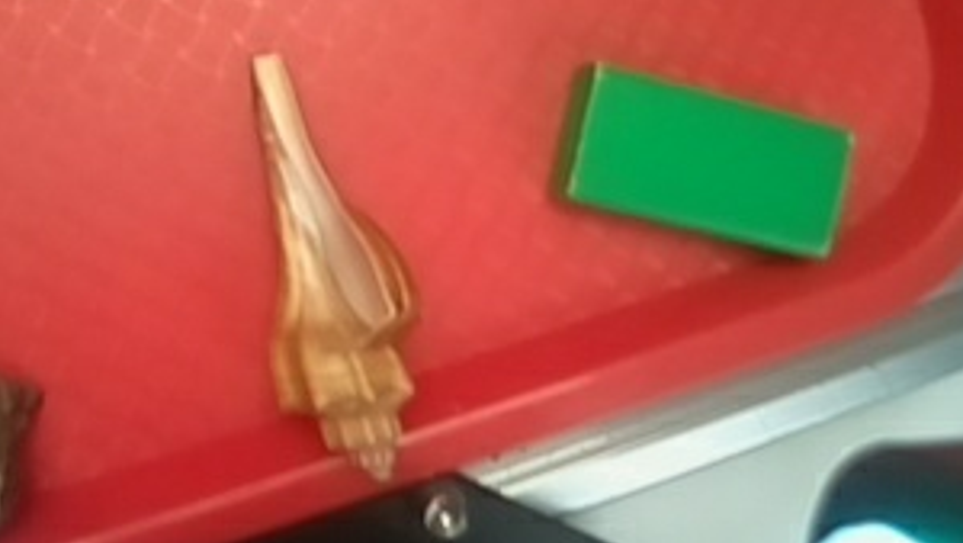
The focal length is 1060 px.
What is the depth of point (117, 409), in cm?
22.2
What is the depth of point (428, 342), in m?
0.232
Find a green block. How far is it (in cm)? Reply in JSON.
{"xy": [662, 152], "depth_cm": 22.3}
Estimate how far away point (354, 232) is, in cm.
21.2
